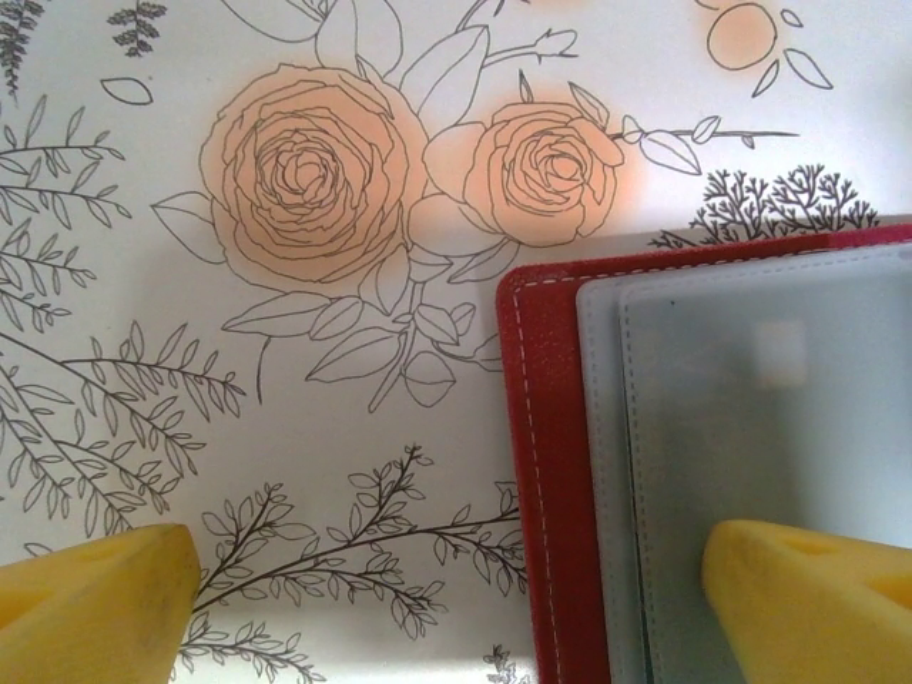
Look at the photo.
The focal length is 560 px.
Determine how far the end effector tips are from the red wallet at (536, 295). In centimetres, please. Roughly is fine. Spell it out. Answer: four centimetres
